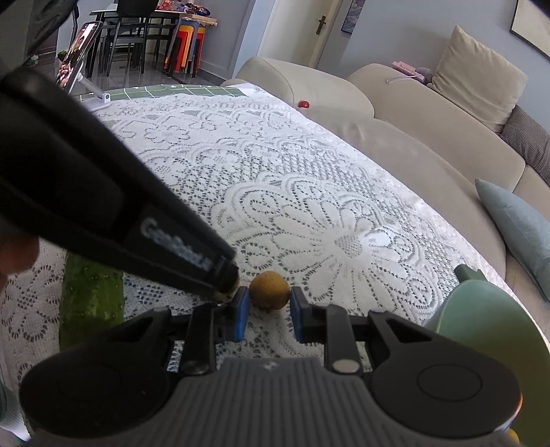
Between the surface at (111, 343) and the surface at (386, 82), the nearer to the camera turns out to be the surface at (111, 343).
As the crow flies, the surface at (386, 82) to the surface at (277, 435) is 137.4 centimeters.
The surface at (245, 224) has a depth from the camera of 22.9 centimeters.
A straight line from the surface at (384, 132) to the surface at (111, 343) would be 83.6 centimeters long.
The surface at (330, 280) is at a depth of 20.9 centimeters.
